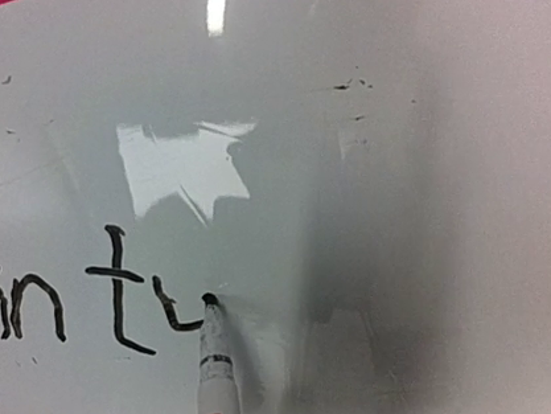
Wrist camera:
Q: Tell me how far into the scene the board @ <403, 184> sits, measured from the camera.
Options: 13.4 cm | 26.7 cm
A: 13.4 cm
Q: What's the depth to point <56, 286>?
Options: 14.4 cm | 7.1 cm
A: 14.4 cm
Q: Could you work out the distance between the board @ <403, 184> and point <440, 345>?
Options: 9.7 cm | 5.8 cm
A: 5.8 cm
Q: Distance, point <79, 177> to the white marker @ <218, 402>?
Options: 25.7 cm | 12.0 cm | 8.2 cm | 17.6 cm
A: 8.2 cm
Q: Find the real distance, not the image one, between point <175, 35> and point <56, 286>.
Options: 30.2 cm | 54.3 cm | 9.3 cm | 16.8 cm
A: 9.3 cm
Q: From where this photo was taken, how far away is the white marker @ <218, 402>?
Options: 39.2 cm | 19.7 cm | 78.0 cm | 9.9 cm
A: 9.9 cm
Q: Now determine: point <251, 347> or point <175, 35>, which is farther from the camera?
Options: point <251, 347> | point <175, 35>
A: point <251, 347>
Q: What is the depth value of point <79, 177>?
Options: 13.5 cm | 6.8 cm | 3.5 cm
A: 13.5 cm
